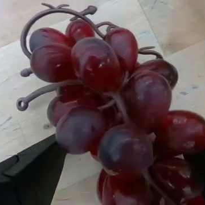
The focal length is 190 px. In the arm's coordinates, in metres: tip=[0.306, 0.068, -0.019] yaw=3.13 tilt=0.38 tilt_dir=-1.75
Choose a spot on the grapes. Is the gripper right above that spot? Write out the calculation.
Grapes: pixel (118, 122)
Where the gripper would land: (122, 136)
Offset right in the picture: about -0.007 m
Offset up in the picture: about 0.011 m
Picture right, in the arm's axes = (cos(yaw), sin(yaw)) = (cos(3.13), sin(3.13)) = (-1.000, 0.012)
Picture up, in the arm's axes = (-sin(yaw), cos(yaw)) = (-0.012, -1.000)
Move = offset right * picture right + offset up * picture up = -0.007 * (-1.000, 0.012) + 0.011 * (-0.012, -1.000) = (0.007, -0.011) m
New position = tip + move = (0.306, 0.068) + (0.007, -0.011) = (0.313, 0.057) m
Distance to move = sqrt(0.007^2 + (-0.011)^2) = 0.013 m
Lined up (within 0.02 m)? 0.013 < 0.02, so yes
